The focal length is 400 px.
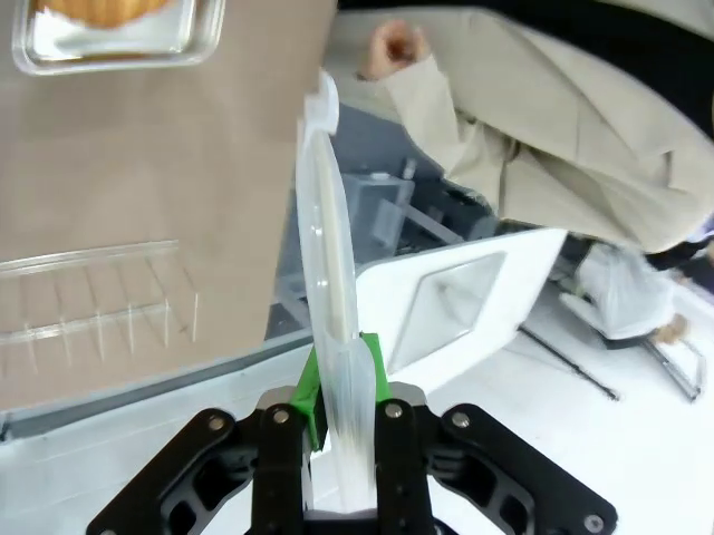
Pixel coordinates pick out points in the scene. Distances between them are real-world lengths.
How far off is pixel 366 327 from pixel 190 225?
46.7cm

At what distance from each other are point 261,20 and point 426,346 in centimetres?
90.1

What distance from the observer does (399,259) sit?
0.793m

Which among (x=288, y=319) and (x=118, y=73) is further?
(x=288, y=319)

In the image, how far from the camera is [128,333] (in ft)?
1.510

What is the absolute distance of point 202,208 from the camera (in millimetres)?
453

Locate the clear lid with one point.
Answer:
(330, 278)

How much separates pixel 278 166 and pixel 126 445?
4.635 ft

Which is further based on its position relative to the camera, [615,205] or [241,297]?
[241,297]

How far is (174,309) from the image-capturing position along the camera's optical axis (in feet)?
1.622

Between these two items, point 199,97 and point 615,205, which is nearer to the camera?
point 199,97

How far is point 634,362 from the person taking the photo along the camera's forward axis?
2.692 metres

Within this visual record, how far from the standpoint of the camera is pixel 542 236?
4.223 feet

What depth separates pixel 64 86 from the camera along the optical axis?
276mm

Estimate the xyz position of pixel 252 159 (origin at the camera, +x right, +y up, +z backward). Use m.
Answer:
(-0.126, 0.140, -0.466)

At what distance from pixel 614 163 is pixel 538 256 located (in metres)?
1.058

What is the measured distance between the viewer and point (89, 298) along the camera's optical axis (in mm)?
401

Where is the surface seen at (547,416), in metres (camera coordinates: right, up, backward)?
(1.068, -0.791, -2.026)
